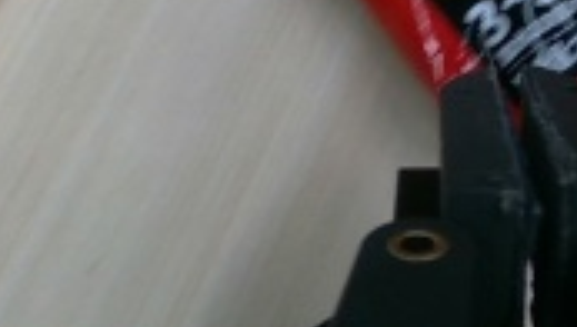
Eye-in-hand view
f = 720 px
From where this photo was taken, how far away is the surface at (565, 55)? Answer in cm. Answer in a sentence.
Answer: The camera's distance to the surface at (565, 55) comes out to 13.1 centimetres.
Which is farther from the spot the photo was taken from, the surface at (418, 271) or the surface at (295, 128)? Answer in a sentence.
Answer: In terms of distance to the camera, between the surface at (418, 271) and the surface at (295, 128) the larger belongs to the surface at (295, 128).
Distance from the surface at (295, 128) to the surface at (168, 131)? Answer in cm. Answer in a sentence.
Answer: The estimated distance from the surface at (295, 128) to the surface at (168, 131) is 2.9 centimetres.
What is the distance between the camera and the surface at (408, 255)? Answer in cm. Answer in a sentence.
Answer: From where the picture was taken, the surface at (408, 255) is about 7.0 centimetres away.
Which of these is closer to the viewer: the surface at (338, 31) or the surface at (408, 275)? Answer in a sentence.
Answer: Between the surface at (408, 275) and the surface at (338, 31), the nearer to the camera turns out to be the surface at (408, 275).
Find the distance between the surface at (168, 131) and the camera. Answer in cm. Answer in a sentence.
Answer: The camera's distance to the surface at (168, 131) comes out to 17.5 centimetres.
